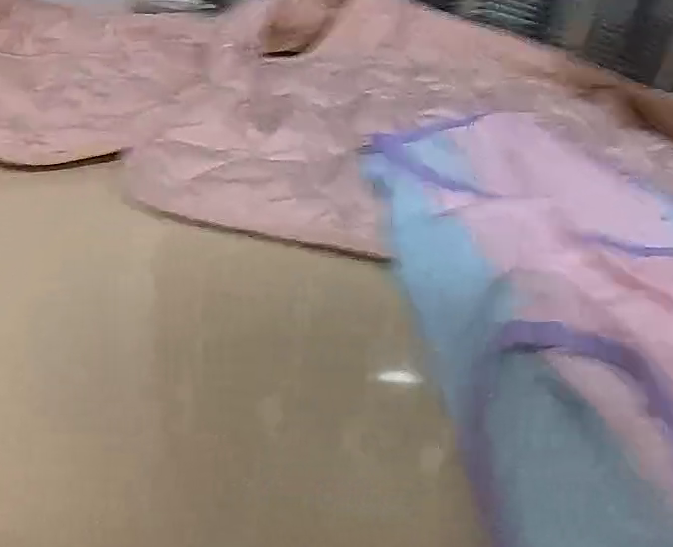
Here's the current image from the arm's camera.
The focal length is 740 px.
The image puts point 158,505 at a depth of 19.5 centimetres.
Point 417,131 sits 53.1 centimetres from the camera.
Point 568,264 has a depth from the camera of 38.3 centimetres.
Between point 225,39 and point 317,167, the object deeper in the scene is point 225,39.
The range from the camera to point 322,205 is 37.3 centimetres.
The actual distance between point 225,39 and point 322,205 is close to 24.6 centimetres.
